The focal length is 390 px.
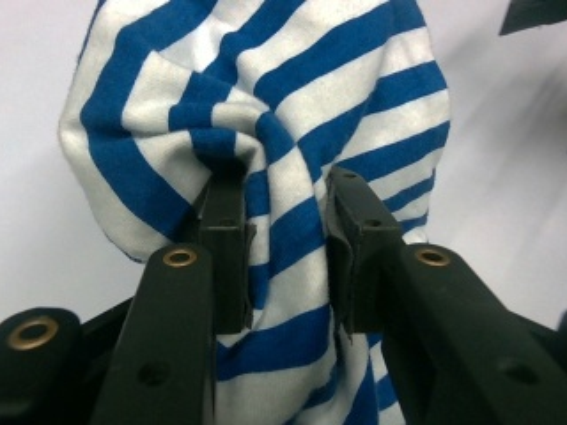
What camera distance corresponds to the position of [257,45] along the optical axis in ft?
0.331

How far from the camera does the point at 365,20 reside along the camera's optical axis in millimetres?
101

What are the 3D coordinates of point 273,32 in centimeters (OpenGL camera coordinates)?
(-0.3, 4.8, -10.1)

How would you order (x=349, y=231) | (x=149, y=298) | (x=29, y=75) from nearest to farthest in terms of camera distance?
(x=149, y=298)
(x=349, y=231)
(x=29, y=75)

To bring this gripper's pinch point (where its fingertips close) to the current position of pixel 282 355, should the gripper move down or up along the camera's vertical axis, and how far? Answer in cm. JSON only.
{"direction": "down", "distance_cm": 3.8}

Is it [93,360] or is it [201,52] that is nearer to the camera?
[93,360]

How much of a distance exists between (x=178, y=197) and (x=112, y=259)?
10.7cm

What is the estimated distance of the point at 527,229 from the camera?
0.790 ft

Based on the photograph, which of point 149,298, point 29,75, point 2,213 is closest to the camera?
point 149,298

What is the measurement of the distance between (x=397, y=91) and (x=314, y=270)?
0.061 meters

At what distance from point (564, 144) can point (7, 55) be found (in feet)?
1.211

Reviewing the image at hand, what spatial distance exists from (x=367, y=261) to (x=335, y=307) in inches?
0.68

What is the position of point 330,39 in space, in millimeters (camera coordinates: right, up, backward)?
(12, 44, -100)

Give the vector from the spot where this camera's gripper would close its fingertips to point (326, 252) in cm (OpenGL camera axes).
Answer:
(1.4, -1.4, 1.5)

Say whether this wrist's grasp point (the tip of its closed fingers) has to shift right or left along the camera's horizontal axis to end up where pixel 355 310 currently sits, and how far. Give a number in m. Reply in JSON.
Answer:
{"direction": "right", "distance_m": 0.019}

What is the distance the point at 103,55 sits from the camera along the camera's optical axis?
96 mm

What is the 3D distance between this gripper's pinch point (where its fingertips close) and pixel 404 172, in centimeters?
4.2

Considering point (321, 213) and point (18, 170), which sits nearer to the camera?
point (321, 213)

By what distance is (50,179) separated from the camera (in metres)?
0.195

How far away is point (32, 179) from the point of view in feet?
0.633

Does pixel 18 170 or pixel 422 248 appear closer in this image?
pixel 422 248

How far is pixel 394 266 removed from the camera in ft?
0.252

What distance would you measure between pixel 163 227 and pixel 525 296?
209 mm

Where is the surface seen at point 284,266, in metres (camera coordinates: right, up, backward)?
(0.000, -0.013, -0.090)

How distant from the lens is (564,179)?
264 millimetres

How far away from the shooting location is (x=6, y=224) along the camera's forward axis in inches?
7.12
